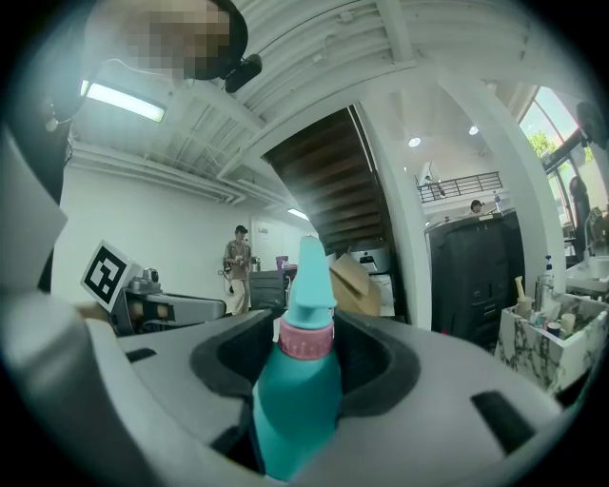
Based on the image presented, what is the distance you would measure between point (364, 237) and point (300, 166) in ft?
5.426

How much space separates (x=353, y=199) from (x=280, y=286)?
1680 mm

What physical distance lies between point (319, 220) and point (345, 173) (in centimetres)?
99.4

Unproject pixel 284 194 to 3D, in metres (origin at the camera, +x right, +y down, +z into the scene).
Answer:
(-0.424, -0.966, 2.855)

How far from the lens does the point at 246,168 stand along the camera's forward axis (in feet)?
6.897

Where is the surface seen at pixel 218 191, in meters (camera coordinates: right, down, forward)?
(-1.485, -0.859, 2.187)

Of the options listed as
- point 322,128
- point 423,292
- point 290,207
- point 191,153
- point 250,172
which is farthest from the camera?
point 290,207

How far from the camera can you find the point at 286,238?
3.805 meters

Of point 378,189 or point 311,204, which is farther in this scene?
point 311,204

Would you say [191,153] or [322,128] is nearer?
[322,128]

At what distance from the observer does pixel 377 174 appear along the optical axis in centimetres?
202.0

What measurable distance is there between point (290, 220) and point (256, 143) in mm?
2589

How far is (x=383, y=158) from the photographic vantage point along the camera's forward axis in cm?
108.1

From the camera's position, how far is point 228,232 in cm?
258.2

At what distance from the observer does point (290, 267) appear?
4.328 feet

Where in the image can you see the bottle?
[296,390]

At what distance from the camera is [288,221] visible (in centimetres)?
392.9

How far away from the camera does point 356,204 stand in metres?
2.176
